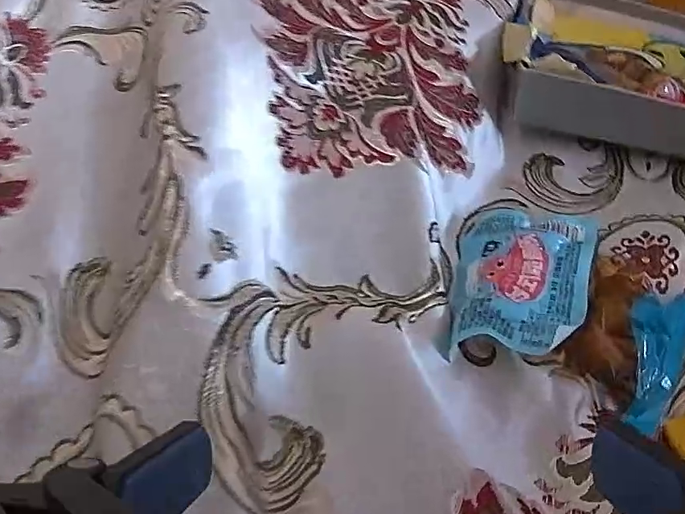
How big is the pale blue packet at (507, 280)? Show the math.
True size ≈ 6.2 cm
Edge pixels: (454, 274), (588, 290)
Size in the image = sqrt((588 - 454)^2 + (290 - 274)^2) = 135 px
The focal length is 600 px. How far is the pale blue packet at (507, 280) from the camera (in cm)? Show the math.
Distance from the camera = focal length * true size / size in the image = 600 * 6.2 / 135 = 27.6 cm
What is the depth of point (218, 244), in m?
0.207
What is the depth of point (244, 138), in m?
0.249
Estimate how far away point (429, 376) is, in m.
0.232
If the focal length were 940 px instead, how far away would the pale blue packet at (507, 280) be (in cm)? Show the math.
Distance from the camera = focal length * true size / size in the image = 940 * 6.2 / 135 = 43.2 cm
